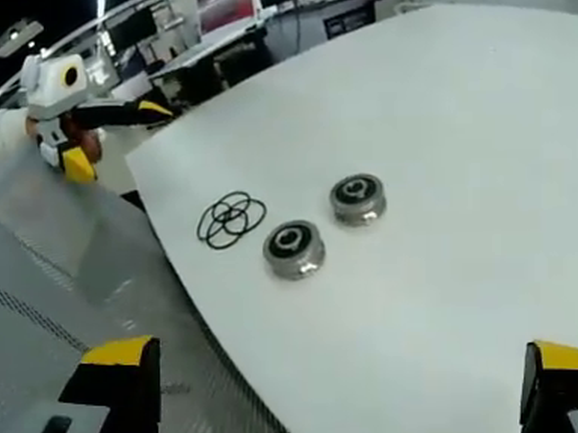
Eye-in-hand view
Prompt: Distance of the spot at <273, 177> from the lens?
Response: approximately 32 centimeters

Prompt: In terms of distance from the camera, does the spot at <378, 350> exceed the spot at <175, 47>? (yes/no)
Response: no

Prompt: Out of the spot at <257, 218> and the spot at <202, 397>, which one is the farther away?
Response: the spot at <257, 218>

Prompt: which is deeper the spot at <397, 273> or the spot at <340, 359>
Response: the spot at <397, 273>

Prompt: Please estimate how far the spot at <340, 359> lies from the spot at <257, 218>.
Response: approximately 15 centimeters

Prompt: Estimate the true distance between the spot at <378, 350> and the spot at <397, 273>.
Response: approximately 5 centimeters

